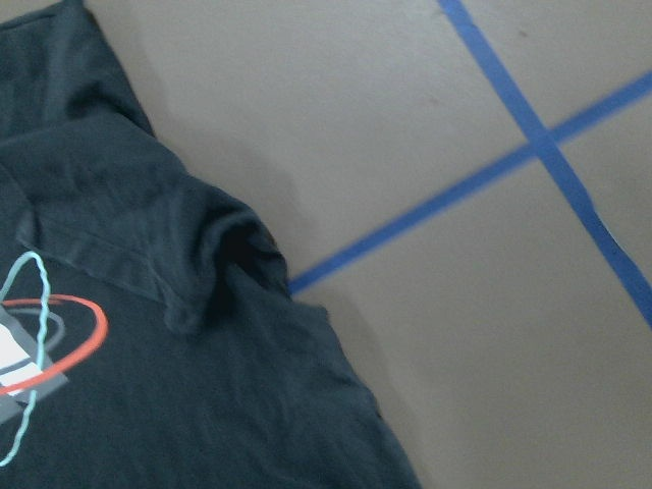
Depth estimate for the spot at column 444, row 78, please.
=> 26.1 centimeters
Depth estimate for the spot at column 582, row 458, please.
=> 22.5 centimeters
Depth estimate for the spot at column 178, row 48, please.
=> 32.7 centimeters
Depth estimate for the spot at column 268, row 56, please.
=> 30.1 centimeters
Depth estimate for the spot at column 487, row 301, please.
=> 24.5 centimeters
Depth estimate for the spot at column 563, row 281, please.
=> 23.3 centimeters
